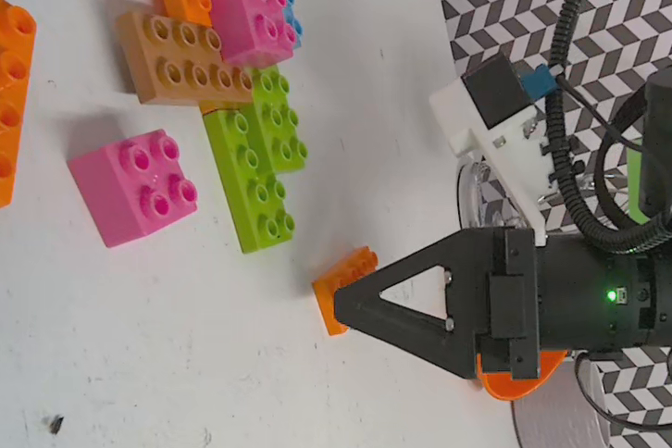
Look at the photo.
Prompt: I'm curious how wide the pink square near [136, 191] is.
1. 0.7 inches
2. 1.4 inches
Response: 2.

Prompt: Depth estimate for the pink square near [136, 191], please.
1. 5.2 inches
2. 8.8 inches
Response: 2.

